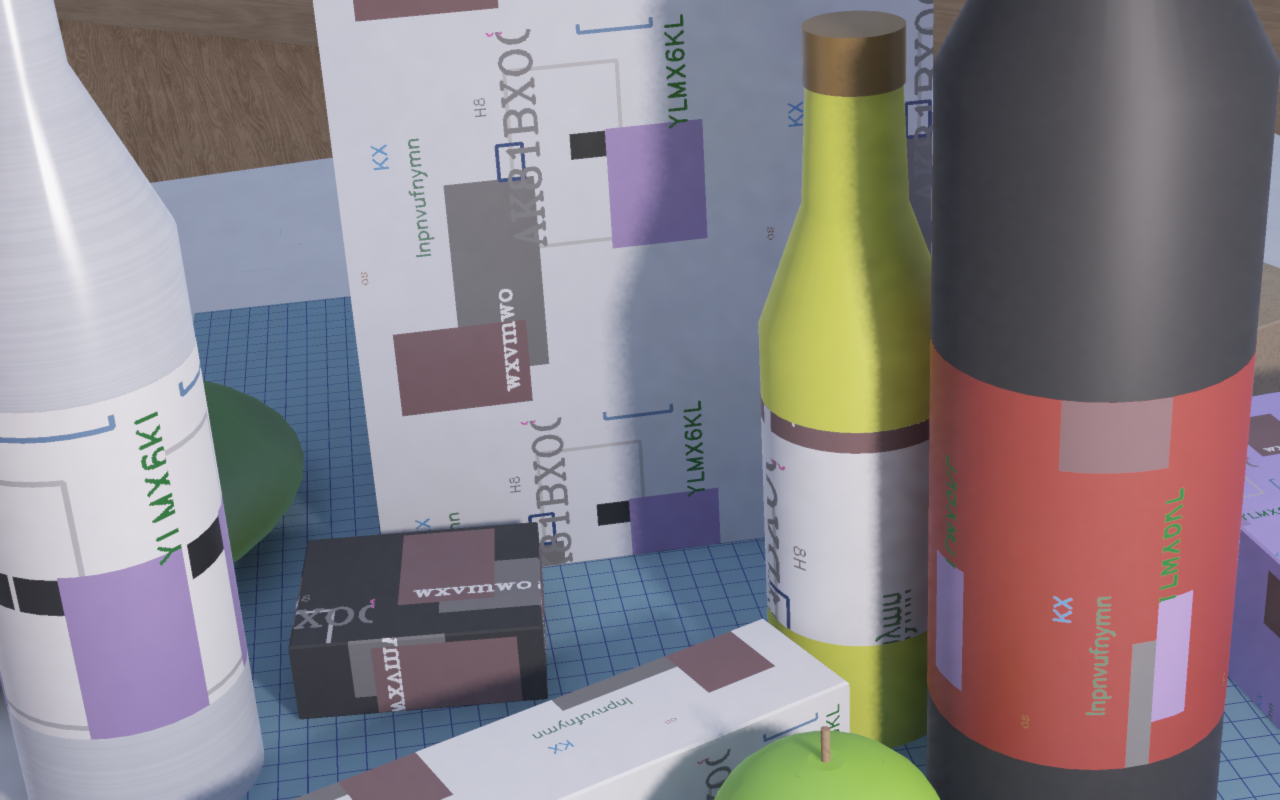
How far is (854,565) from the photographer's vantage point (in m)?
0.61

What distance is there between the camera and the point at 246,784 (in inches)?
24.97

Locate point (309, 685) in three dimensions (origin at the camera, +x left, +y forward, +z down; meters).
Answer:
(0.111, 0.664, 0.096)

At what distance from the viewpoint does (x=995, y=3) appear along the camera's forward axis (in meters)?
0.49

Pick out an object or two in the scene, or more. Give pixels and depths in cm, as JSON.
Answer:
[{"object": "bottle", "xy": [852, 386], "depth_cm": 58.1}]

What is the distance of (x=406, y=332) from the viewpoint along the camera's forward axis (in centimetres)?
70.4

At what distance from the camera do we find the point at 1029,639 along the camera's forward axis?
1.785 feet

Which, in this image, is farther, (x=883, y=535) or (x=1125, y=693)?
(x=883, y=535)

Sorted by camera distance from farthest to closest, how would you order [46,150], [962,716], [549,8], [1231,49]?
[549,8], [962,716], [46,150], [1231,49]

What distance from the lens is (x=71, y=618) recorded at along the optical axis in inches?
22.77

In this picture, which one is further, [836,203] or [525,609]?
[525,609]

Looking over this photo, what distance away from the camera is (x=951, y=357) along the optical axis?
532 mm

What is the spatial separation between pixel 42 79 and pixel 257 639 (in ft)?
0.83

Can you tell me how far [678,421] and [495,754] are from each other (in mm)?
194

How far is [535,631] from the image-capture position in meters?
0.66

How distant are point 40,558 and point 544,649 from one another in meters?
0.18

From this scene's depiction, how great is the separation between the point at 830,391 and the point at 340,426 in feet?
1.14

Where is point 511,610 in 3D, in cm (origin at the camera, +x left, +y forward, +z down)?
(4.4, 67.1, 7.2)
